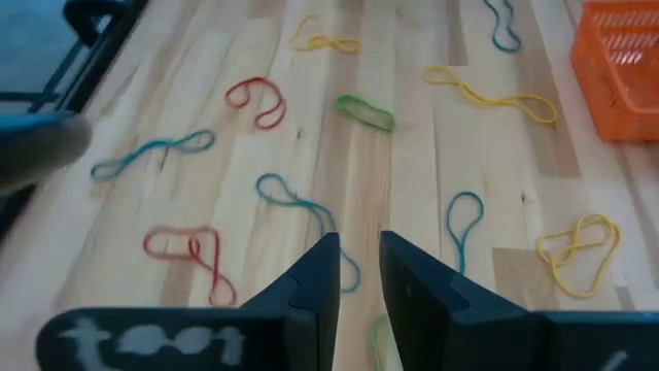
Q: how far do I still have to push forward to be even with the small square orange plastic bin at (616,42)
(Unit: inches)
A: Around 12 in forward.
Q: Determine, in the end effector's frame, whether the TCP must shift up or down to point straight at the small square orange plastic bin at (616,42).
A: Shift up.
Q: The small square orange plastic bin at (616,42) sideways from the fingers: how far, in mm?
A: My estimate is 302 mm to the right.
